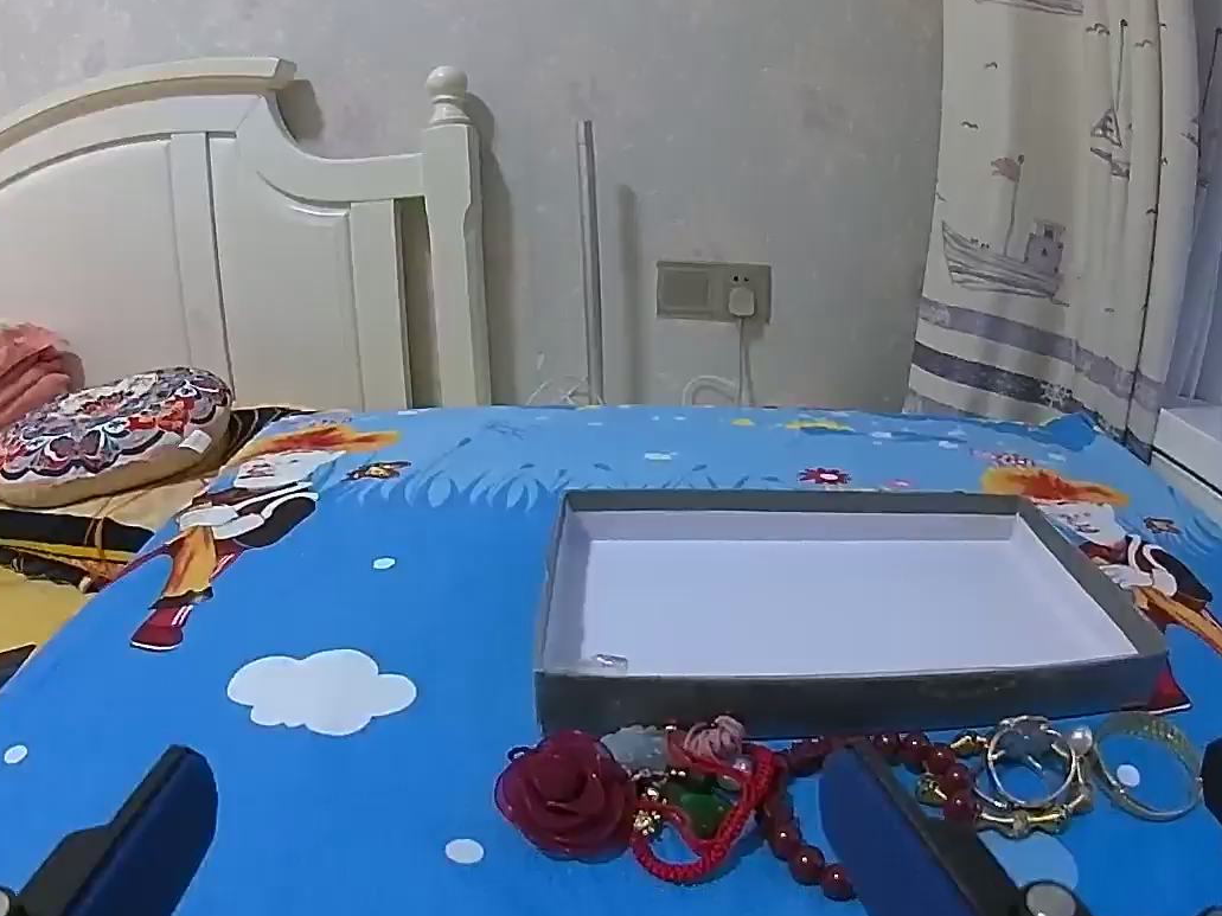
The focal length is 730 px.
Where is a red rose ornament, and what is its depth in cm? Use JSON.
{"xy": [563, 793], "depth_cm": 22.6}
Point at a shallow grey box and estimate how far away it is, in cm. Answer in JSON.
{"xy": [842, 686], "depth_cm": 25.1}
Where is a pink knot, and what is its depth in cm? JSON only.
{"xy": [714, 738], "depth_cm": 23.7}
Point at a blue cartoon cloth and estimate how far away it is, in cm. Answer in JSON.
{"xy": [344, 870], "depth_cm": 22.2}
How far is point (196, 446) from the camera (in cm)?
82.7
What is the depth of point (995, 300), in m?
0.69
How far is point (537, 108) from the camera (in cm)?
95.6
